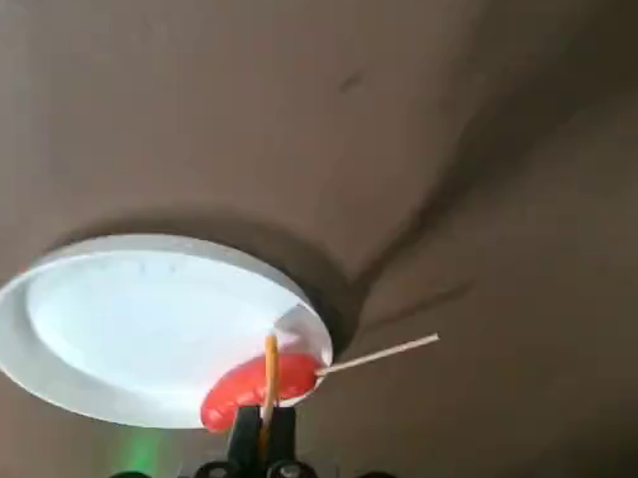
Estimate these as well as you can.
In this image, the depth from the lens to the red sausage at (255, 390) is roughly 27 centimeters.
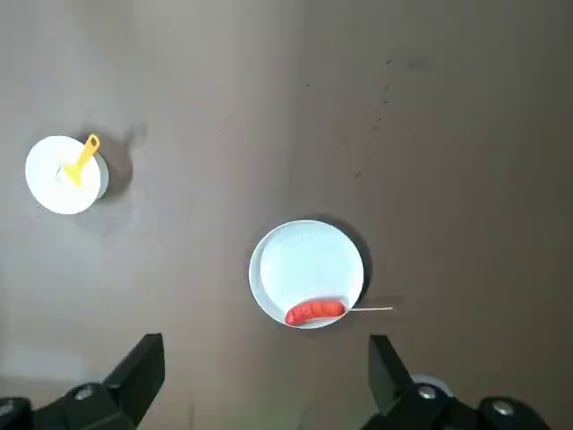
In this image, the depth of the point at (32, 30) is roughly 53 centimeters.
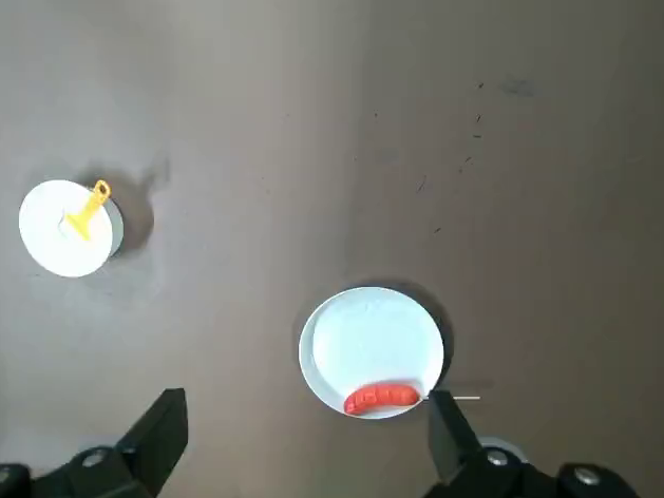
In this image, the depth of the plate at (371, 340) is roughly 53 centimeters.
